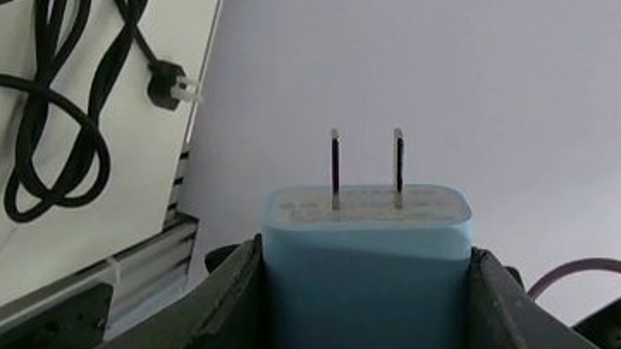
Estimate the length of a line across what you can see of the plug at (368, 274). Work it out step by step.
True size ~ 3.8 cm
Edges: (267, 277), (467, 272)
Apparent size = sqrt((467 - 267)**2 + (277 - 272)**2) = 200 px
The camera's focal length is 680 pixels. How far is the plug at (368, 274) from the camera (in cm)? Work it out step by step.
Distance from the camera = focal length * true size / apparent size = 680 * 3.8 / 200 = 12.9 cm
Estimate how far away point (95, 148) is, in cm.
41.5
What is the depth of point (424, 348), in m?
0.134
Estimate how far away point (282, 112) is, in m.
0.739
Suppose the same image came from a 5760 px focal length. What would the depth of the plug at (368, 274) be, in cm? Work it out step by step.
Distance from the camera = focal length * true size / apparent size = 5760 * 3.8 / 200 = 109.4 cm
